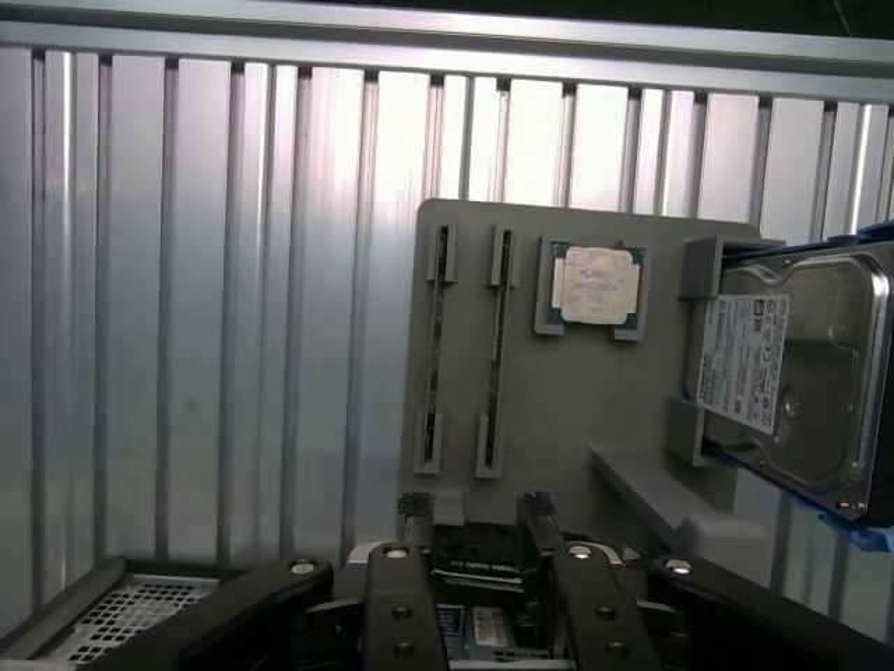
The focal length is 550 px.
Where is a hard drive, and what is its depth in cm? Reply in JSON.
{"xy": [789, 352], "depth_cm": 23.2}
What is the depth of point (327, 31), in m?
0.33
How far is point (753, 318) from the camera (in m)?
0.26
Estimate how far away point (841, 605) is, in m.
0.36
